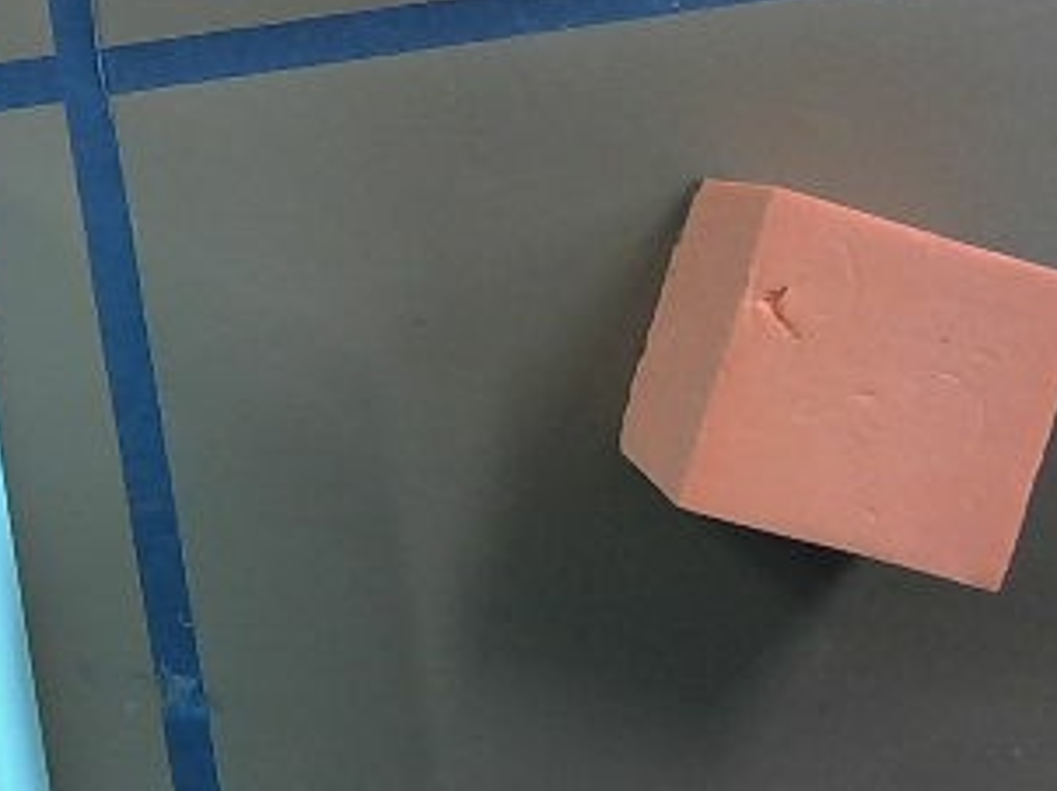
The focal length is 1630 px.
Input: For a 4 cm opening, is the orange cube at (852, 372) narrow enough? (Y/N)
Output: N
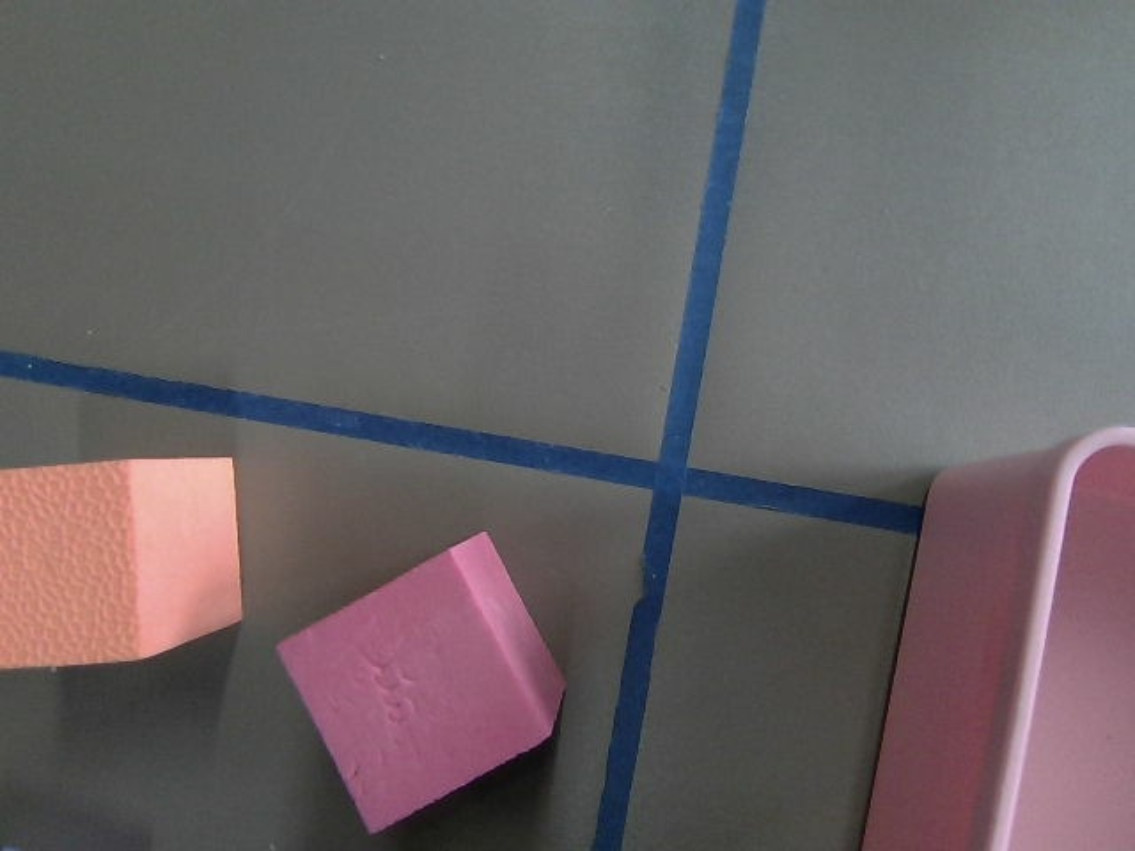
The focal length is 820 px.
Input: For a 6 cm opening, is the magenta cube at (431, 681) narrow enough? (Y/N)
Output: N
